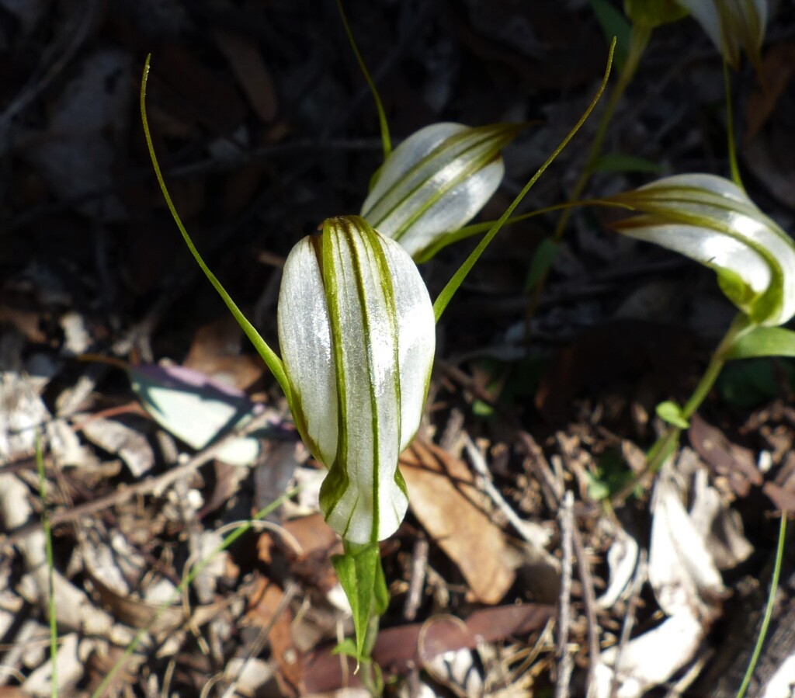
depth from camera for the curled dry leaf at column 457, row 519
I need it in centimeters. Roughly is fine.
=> 15 centimeters.
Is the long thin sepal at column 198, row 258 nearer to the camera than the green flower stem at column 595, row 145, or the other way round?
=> The long thin sepal, it seems.
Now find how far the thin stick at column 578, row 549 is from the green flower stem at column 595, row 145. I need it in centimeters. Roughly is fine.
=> Close to 5 centimeters.
